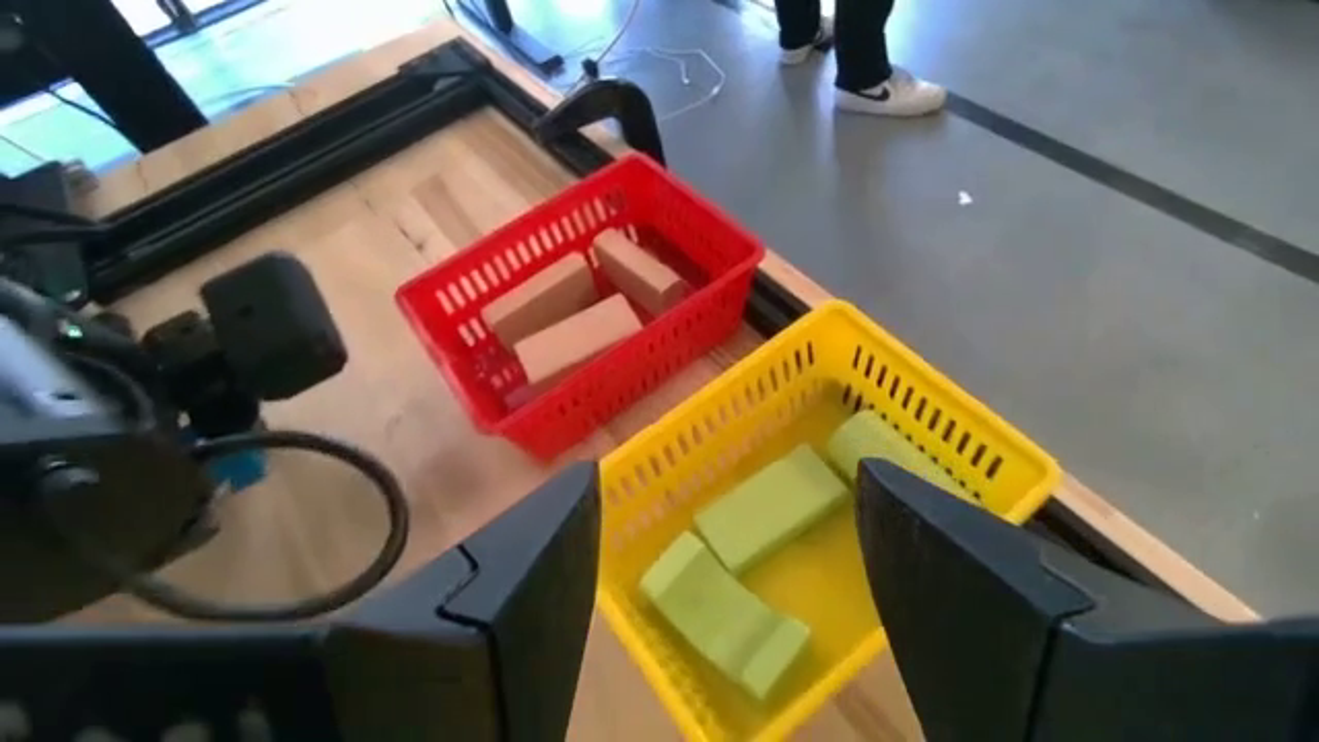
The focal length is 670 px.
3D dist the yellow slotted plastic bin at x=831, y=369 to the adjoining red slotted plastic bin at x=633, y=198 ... 15.6 centimeters
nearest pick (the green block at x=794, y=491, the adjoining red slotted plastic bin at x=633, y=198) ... The green block
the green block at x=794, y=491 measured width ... 3.0 centimeters
